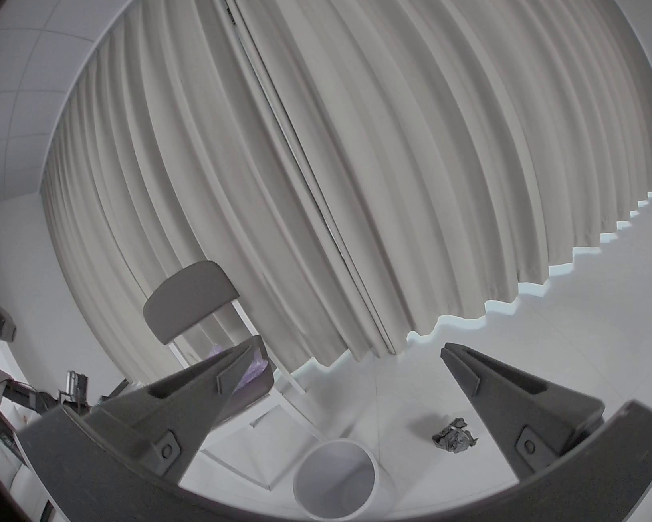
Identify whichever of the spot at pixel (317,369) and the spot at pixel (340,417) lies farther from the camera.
The spot at pixel (317,369).

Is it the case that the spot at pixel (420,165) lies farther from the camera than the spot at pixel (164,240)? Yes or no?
No.

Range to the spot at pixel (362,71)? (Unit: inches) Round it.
23 inches.

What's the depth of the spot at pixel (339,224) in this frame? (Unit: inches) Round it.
29 inches.

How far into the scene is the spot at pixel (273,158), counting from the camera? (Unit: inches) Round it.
31 inches.

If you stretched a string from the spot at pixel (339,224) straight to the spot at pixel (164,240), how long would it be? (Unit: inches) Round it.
40 inches.

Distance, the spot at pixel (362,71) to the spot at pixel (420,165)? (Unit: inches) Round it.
17 inches.

